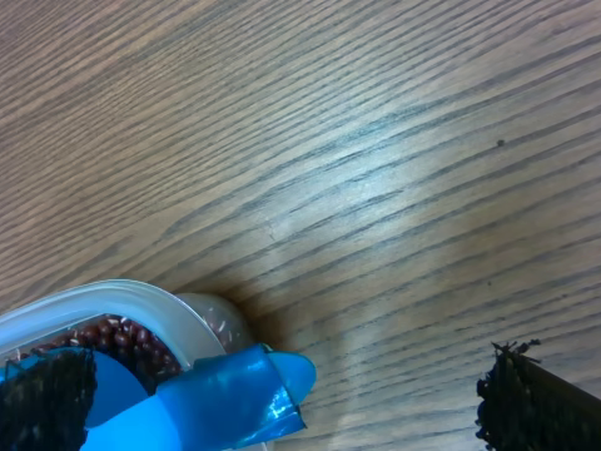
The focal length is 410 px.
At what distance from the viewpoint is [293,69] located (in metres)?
0.19

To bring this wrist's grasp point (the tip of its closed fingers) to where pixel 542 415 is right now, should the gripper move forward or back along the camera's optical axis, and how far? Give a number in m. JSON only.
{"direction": "back", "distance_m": 0.018}

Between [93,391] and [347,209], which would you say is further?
[347,209]

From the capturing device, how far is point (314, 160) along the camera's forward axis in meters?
0.19

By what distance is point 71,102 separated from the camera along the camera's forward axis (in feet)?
0.72

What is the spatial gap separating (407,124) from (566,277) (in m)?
0.09

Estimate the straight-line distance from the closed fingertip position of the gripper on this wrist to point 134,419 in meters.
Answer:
0.06

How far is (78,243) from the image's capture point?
0.741ft

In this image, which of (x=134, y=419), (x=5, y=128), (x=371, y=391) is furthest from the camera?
(x=5, y=128)

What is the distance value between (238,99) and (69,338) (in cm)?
12.5

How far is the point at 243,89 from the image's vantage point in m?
0.19

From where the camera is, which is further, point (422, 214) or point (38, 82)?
point (38, 82)

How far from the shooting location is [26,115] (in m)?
0.23

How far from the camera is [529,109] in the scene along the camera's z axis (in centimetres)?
16.2

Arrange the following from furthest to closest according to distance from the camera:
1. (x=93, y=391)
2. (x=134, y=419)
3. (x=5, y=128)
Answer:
(x=5, y=128), (x=134, y=419), (x=93, y=391)

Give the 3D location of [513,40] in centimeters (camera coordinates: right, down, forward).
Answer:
(8.5, -7.4, 16.1)

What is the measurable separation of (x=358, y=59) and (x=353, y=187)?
0.183ft

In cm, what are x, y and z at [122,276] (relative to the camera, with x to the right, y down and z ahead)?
(-9.7, 2.8, 21.9)

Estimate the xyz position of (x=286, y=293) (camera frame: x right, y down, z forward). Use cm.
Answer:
(-0.7, 3.3, 19.5)

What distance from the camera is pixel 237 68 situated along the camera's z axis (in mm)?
193

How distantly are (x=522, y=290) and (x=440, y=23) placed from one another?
11.5 centimetres

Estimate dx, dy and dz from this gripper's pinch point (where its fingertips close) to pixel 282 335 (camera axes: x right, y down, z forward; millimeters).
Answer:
(-7, 19, 102)

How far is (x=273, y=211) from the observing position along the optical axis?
0.19 m

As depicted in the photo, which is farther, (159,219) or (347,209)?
(159,219)

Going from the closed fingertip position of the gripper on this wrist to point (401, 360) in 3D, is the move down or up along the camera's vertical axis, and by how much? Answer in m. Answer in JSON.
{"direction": "down", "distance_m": 0.026}

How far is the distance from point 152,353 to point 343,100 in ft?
0.42

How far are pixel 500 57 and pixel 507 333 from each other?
0.11 m
